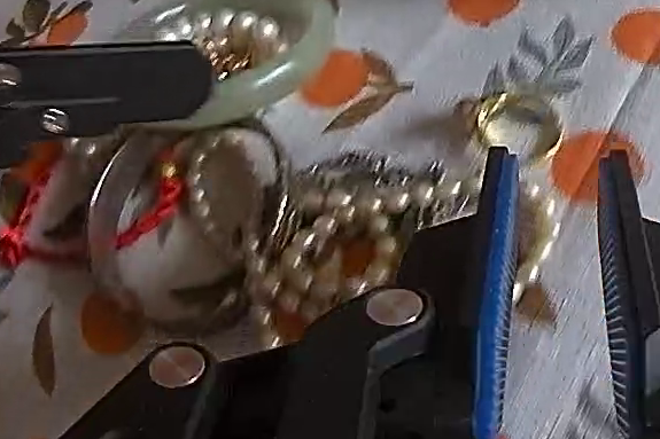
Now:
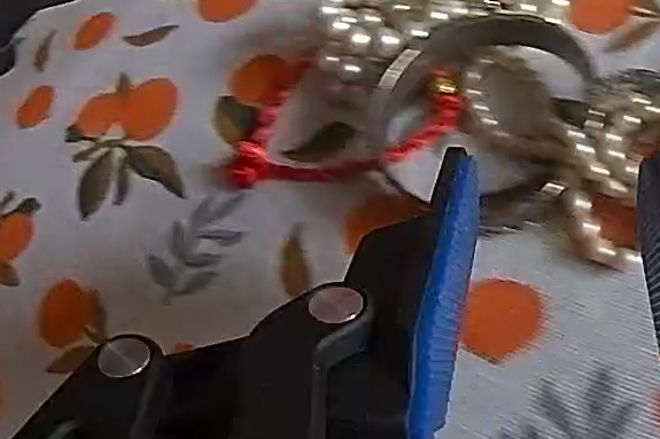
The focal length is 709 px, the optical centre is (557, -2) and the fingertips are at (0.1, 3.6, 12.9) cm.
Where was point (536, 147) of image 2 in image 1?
[232, 247]
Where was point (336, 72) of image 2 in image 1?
[76, 155]
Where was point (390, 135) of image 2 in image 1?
[120, 221]
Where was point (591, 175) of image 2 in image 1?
[272, 281]
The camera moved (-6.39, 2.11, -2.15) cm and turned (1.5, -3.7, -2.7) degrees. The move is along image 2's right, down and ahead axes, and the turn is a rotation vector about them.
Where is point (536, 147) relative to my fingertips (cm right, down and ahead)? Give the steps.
Match in image 1: (232, 247)
Lens distortion: too large to triangulate
Depth ≈ 17.4 cm
Right of the camera = (x − centre x) × depth / focal length = (536 − 557) × 17.4 / 709 = -0.5 cm
Down from the camera = (y − centre y) × depth / focal length = (147 − (-2)) × 17.4 / 709 = 3.7 cm
From the fingertips = (right, down, depth) − fingertips = (-0.5, 3.7, 17.4) − (0.1, 3.6, 12.9) = (-0.6, 0.1, 4.5) cm
Is that point where the fingertips would close? no
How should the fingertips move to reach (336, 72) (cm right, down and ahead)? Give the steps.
Match in image 1: (76, 155)
Lens distortion: too large to triangulate
Depth ≈ 18.9 cm
Right of the camera ≈ -6.1 cm
Down from the camera ≈ 2.0 cm
From the fingertips = (right, down, depth) − fingertips = (-6.1, 2.0, 18.9) − (0.1, 3.6, 12.9) = (-6.2, -1.6, 6.0) cm
Is that point where the fingertips would close? no
